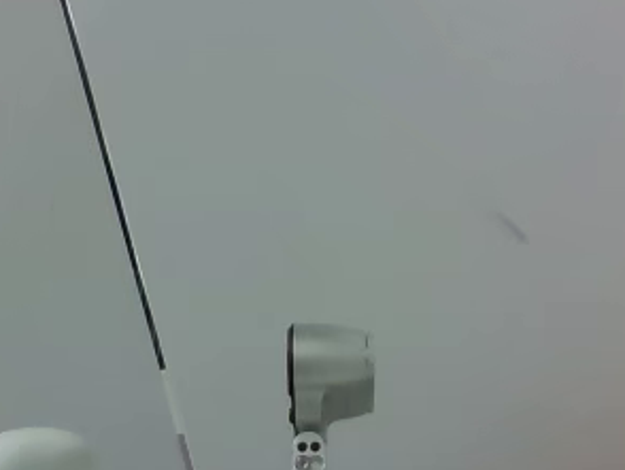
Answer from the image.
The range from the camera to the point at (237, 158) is 0.777 m.
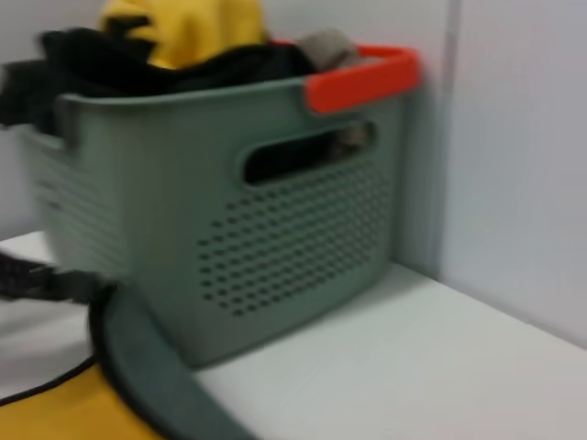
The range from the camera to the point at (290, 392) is 0.388 m.
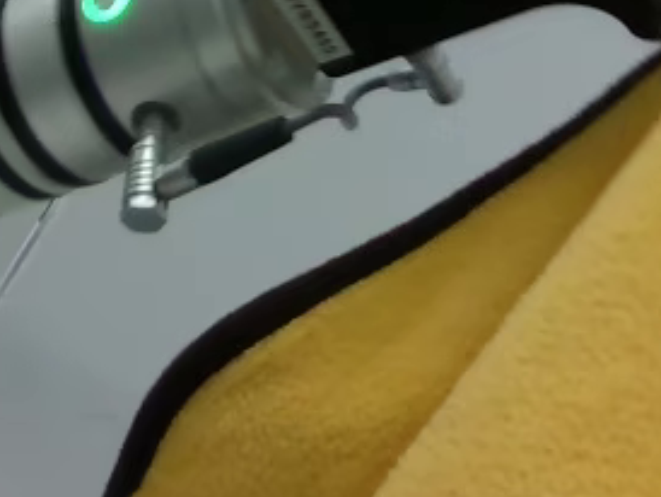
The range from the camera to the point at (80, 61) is 0.367 m.
